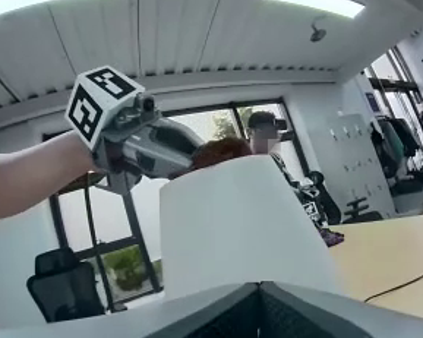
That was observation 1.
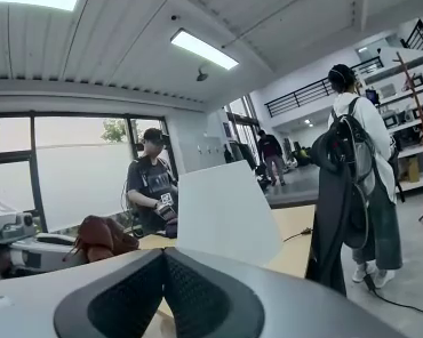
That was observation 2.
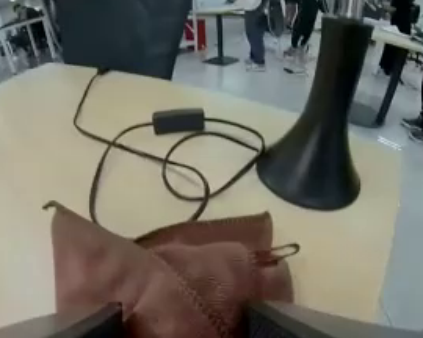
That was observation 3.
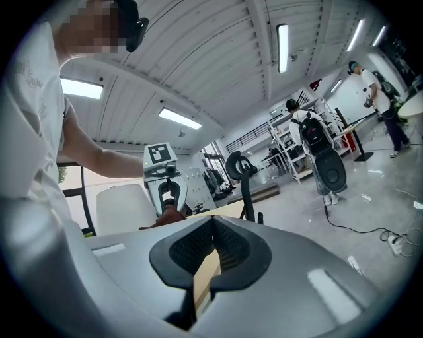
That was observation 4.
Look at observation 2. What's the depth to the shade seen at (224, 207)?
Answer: approximately 0.30 m
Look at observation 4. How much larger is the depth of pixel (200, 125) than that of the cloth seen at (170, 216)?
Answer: approximately 2.28 m
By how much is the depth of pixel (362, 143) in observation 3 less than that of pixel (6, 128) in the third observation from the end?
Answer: 1.05 m
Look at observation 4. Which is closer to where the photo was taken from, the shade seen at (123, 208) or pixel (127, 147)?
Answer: the shade seen at (123, 208)
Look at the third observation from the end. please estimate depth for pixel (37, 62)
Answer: approximately 1.22 m
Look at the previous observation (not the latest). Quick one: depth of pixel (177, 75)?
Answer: approximately 2.92 m
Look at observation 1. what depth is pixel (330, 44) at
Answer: approximately 2.81 m
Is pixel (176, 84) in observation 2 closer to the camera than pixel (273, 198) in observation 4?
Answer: no
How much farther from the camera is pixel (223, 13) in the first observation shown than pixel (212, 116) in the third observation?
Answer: 1.73 m
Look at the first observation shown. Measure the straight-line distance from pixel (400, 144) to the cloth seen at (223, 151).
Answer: approximately 4.20 m
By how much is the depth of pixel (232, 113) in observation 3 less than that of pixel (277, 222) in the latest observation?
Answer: 1.11 m
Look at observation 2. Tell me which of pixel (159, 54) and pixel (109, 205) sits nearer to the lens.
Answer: pixel (159, 54)
